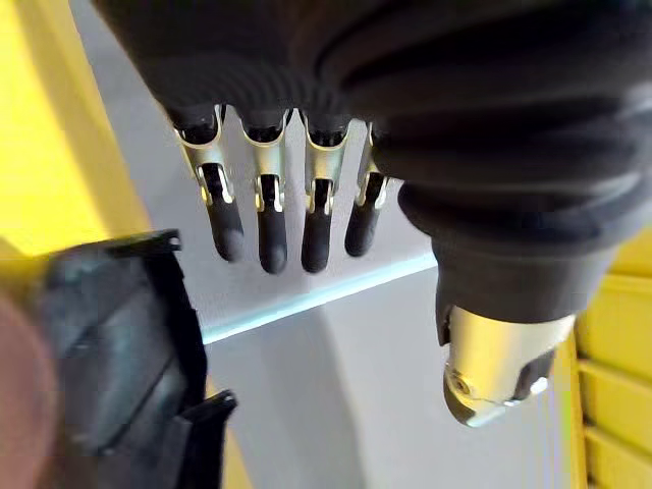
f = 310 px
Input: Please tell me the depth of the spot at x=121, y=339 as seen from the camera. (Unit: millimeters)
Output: That's 98 mm.
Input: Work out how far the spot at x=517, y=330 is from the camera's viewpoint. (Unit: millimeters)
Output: 92 mm.
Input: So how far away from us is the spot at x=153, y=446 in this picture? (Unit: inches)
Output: Roughly 3.8 in.
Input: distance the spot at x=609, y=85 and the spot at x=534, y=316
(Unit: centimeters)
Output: Looks like 5.5 cm.
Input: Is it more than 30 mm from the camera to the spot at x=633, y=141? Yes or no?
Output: Yes.
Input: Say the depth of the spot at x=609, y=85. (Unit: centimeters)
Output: 4.6 cm from the camera.
